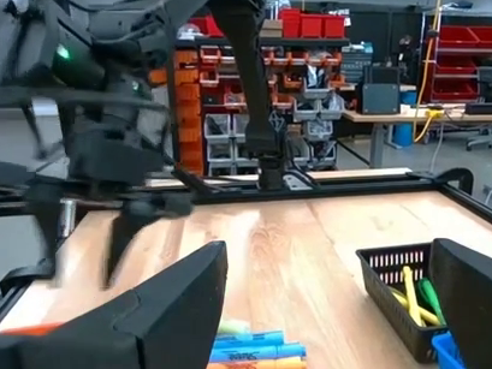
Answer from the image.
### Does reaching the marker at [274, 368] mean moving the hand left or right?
Left

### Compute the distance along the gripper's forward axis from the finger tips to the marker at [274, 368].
7.0 inches

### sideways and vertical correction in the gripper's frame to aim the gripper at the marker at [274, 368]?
Left by 0.9 inches, then down by 8.8 inches

